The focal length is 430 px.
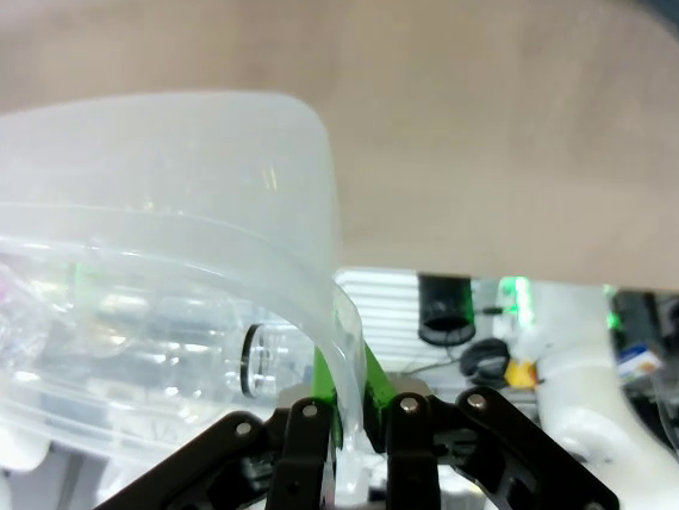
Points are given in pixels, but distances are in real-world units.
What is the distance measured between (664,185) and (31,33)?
0.53 meters

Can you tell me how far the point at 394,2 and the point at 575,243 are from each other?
26.8 centimetres

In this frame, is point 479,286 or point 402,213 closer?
point 402,213

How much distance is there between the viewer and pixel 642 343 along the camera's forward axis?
131.3 centimetres

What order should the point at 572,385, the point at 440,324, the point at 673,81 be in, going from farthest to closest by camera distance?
the point at 440,324 > the point at 572,385 > the point at 673,81

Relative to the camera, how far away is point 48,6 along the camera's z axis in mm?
228

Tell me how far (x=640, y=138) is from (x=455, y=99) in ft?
0.51

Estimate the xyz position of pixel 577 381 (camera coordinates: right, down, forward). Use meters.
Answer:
(0.284, 0.151, 0.448)

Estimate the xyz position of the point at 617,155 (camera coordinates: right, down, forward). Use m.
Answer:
(0.217, -0.078, 0.284)

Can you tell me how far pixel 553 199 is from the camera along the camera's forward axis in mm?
326

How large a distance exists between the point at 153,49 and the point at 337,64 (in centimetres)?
13.1

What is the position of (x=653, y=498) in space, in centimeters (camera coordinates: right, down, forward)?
(34.7, 26.7, 33.0)

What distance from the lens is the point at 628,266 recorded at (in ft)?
1.23

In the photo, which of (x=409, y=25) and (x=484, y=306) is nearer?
(x=409, y=25)

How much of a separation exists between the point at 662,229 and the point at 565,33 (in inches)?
8.97

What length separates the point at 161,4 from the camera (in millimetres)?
235

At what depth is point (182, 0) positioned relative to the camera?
0.23 meters

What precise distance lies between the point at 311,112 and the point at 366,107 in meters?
0.04

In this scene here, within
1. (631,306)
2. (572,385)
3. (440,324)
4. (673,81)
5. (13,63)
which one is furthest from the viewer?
(631,306)

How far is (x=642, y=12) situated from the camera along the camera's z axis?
0.20m

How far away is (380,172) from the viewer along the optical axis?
12.91 inches

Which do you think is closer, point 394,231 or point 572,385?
point 394,231

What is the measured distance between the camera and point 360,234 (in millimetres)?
380
